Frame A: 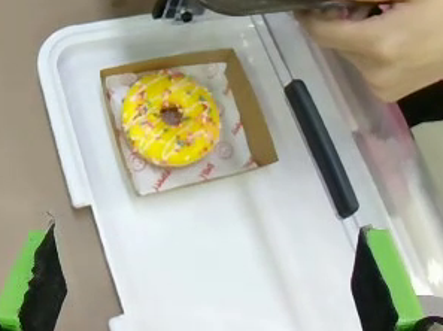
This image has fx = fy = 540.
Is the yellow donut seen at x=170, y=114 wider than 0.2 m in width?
no

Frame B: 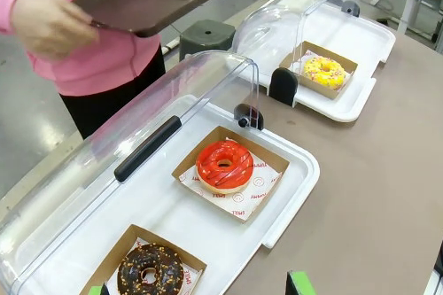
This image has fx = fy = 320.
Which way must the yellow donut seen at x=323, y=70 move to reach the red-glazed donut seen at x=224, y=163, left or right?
left

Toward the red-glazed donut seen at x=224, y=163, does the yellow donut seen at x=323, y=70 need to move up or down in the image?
down

